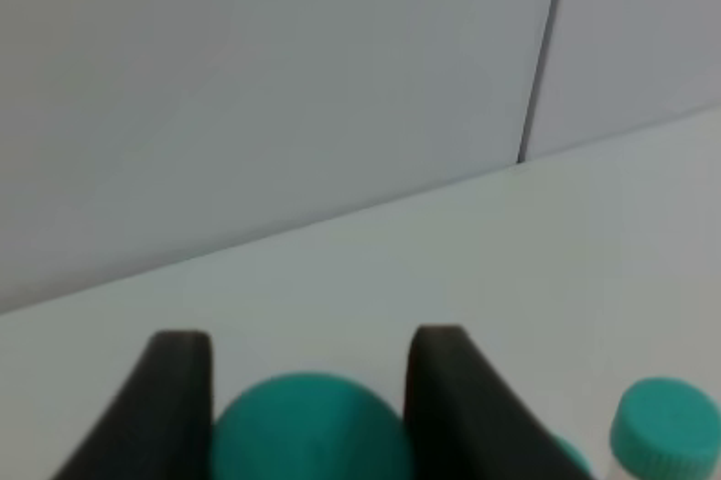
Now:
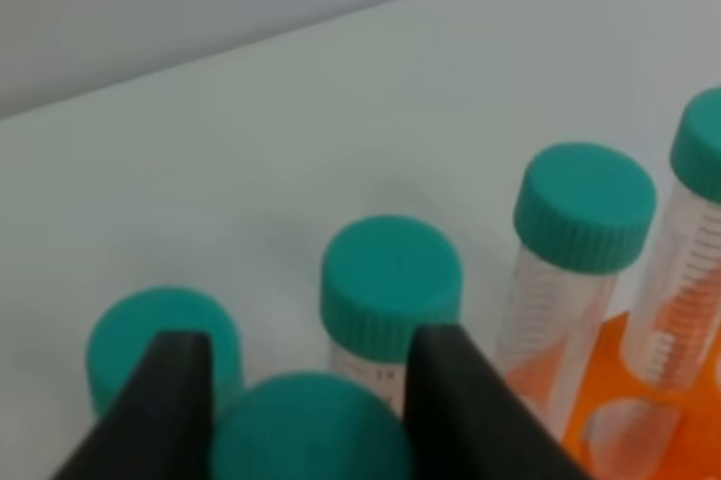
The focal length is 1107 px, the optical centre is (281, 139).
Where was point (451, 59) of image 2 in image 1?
[430, 266]
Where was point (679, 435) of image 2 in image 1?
out of view
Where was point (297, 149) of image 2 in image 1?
[285, 352]
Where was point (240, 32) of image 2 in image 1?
[238, 231]
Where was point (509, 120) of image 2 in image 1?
[482, 330]
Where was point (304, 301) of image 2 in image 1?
out of view
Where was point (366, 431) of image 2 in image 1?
on the gripper
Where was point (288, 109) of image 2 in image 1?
[278, 310]
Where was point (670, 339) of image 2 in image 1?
out of view
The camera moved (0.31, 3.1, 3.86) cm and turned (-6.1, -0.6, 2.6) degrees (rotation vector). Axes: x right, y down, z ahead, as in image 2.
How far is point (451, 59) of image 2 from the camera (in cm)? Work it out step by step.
In image 1: (430, 266)
Lens distortion: small
Corrected for the turn = (430, 266) rotated by (6.1, 0.6, -2.6) degrees = (444, 141)
Parallax in y = 141 - 59 = 82 px
Pixels from centre = 141 - 139 = 2 px
Depth = (focal length * move down - pixels from centre * move ahead) / parallax = (1107 * 3.1 - 2 * 3.86) / 82 = (3431.7 - 7.72) / 82 = 3423.98 / 82 = 41.8 cm
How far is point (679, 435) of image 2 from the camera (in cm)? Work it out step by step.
In image 1: out of view, so can't triangulate
Estimated depth ≈ 24.7 cm
